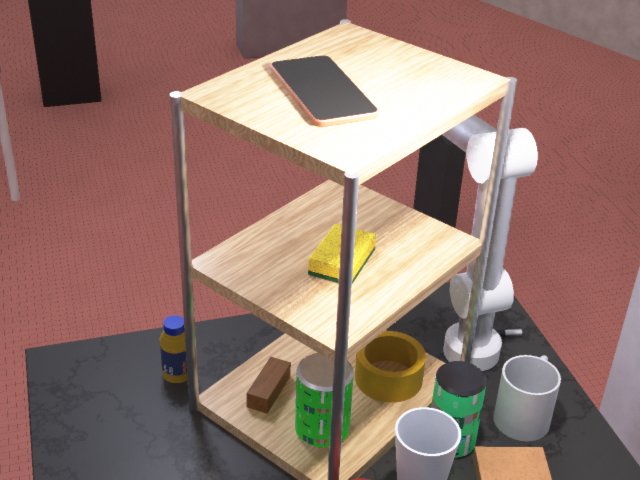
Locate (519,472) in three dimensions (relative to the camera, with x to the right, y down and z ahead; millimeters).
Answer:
(258, 301, 1231)

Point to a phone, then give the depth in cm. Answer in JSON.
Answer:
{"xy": [323, 91], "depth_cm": 106.2}

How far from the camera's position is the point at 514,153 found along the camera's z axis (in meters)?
1.230

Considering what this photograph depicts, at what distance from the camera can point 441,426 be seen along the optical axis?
119.9 cm

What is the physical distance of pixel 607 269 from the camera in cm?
283.5

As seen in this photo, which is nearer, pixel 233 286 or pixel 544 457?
pixel 233 286

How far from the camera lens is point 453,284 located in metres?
1.387

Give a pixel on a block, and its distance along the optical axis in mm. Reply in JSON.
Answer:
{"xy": [268, 385], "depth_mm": 1317}

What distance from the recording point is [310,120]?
3.339ft

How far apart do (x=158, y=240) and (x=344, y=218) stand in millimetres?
1991

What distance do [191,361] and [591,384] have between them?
1447 mm

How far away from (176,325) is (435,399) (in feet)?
1.231

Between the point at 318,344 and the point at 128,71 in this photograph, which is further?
the point at 128,71

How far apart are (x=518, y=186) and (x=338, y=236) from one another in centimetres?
210.7

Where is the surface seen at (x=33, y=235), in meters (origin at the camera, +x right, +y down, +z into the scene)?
(-0.867, -0.014, 2.878)

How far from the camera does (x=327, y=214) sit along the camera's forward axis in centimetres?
129.9

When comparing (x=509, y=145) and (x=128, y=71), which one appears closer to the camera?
(x=509, y=145)

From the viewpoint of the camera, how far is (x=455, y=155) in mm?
2612

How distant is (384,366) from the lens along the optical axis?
1398 millimetres
